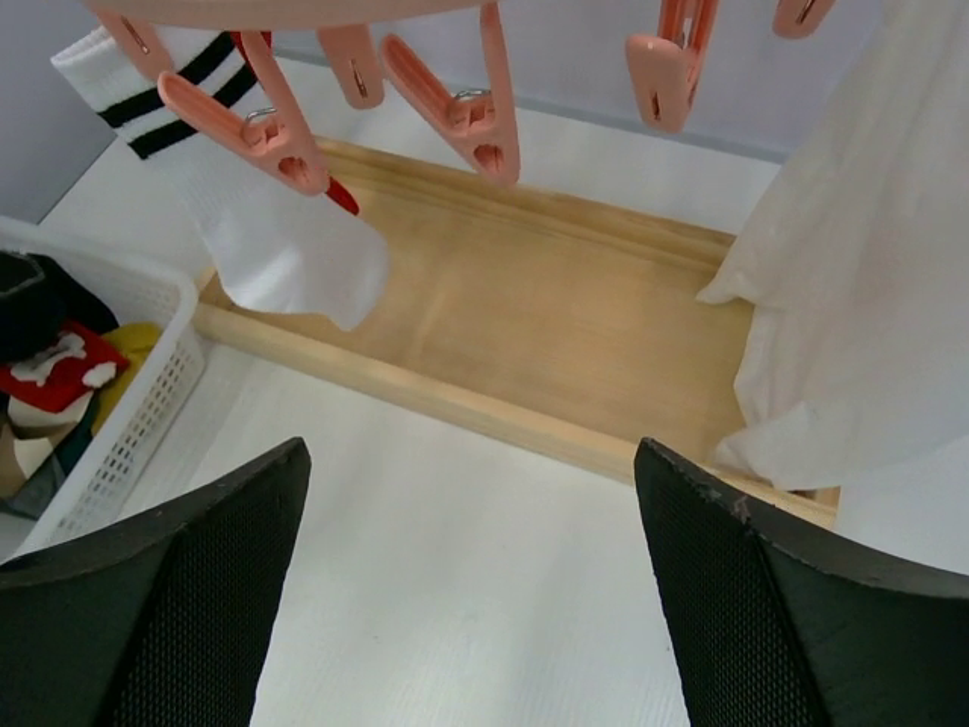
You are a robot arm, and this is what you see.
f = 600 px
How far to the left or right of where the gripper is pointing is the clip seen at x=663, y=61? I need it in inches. 2.1 inches to the right.
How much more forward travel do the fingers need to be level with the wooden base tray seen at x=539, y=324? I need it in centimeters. Approx. 30.8 centimeters.
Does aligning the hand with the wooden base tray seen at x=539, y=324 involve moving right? Yes.
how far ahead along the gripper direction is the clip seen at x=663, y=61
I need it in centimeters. Approx. 8.5 centimeters.
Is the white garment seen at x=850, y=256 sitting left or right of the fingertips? Right.
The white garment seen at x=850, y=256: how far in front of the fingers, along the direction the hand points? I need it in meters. Approx. 0.211 meters.
